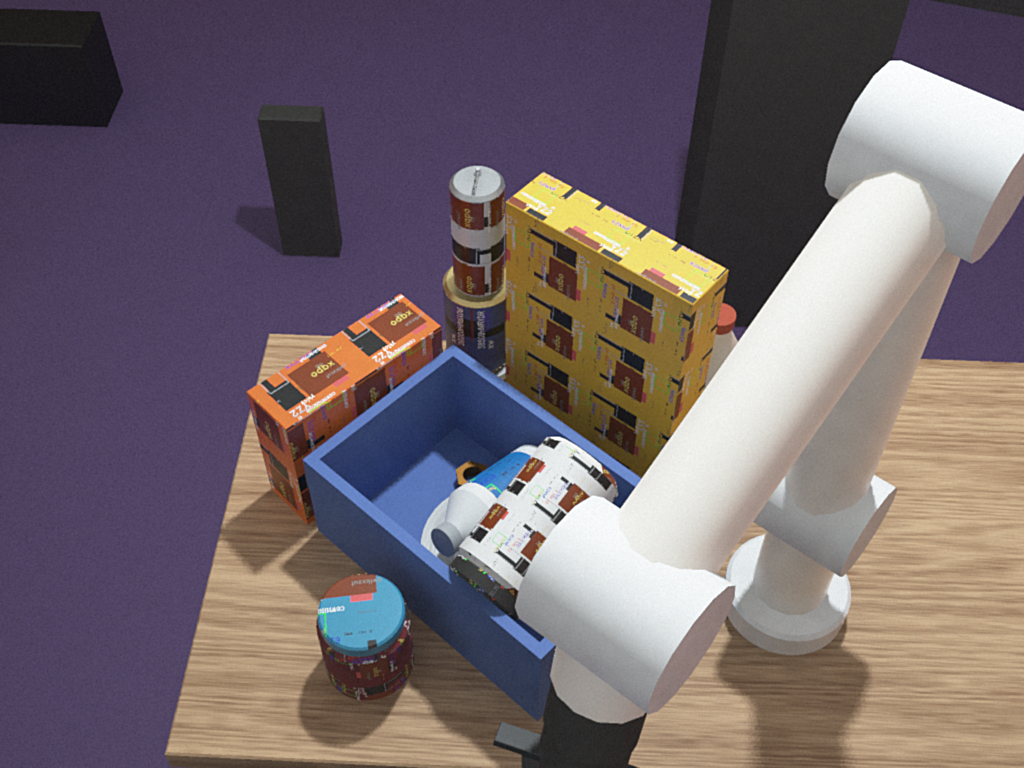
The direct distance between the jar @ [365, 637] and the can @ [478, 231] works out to 15.6 inches.
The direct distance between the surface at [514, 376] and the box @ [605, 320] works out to 7.6 inches.
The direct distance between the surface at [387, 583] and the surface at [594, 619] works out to 16.0 inches.
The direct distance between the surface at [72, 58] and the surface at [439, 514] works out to 84.1 inches.
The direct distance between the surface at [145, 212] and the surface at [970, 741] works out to 89.4 inches.
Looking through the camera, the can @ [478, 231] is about 44.2 inches away.
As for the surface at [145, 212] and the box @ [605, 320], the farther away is the surface at [145, 212].
